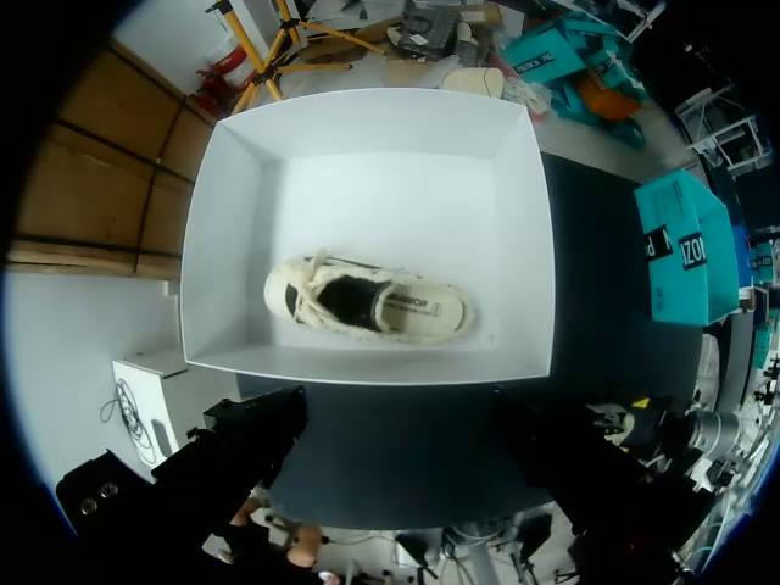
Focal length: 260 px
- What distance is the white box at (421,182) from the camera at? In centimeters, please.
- Maybe 34.4 centimeters.
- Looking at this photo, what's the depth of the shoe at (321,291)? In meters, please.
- Looks like 0.279 meters.
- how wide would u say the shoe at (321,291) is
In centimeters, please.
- Around 7.7 centimeters across.
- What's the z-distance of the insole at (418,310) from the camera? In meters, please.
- About 0.317 meters from the camera.
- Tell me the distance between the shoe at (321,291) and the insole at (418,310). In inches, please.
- Looks like 4.7 inches.
